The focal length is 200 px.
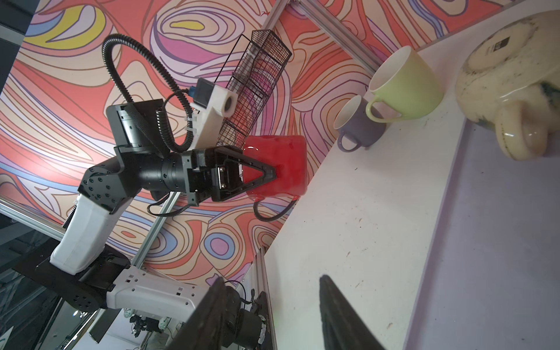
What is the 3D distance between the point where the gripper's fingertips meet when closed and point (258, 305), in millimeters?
505

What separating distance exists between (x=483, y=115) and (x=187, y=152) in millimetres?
329

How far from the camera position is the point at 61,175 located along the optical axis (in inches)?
25.35

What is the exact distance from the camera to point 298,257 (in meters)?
0.491

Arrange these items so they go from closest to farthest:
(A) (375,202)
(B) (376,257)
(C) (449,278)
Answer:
(C) (449,278), (B) (376,257), (A) (375,202)

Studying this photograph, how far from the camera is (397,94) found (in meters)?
0.341

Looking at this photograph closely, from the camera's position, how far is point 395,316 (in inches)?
9.41

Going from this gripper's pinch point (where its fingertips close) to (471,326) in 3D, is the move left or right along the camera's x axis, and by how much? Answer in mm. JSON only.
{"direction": "right", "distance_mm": 186}

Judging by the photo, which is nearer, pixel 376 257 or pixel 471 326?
pixel 471 326

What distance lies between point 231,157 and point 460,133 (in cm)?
32.1

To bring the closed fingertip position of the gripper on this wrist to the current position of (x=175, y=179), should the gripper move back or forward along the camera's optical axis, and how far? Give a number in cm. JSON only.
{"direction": "forward", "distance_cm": 17.4}

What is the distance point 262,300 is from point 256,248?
24.9 cm

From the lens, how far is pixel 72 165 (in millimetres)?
641

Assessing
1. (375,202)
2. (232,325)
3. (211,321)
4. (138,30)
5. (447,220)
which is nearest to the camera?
(211,321)

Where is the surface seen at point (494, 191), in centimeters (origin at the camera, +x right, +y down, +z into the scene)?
(24.7, 1.7, 21.3)

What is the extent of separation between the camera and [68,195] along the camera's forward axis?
0.657 meters

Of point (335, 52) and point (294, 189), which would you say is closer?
point (294, 189)

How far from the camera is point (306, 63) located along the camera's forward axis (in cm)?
66.4

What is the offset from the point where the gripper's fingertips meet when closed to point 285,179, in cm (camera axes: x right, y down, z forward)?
(2.3, -4.4, 16.3)

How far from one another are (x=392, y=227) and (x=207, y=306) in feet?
1.038

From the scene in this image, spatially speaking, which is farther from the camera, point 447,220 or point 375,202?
point 375,202

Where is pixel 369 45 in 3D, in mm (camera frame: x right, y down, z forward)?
(325, -390, 632)

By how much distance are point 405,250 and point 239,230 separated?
56.9cm

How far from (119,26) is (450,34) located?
0.878 metres

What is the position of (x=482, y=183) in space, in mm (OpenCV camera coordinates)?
(248, 10, 227)

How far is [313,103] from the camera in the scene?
0.689 m

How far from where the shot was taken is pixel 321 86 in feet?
2.238
